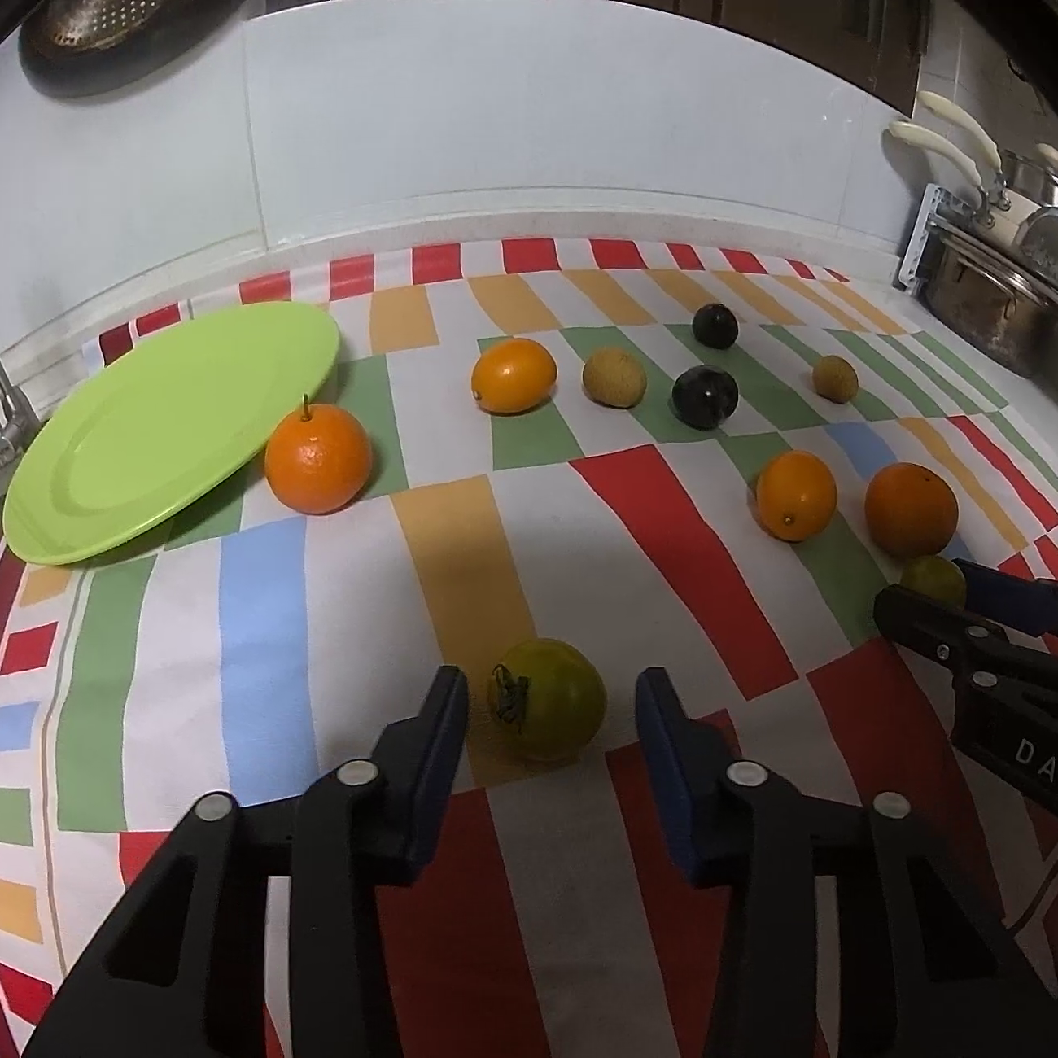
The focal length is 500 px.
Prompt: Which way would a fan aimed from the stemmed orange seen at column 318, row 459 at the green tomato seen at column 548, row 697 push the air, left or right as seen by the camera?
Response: Right.

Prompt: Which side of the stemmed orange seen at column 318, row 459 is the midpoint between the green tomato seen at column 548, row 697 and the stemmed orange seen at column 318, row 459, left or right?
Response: Right.

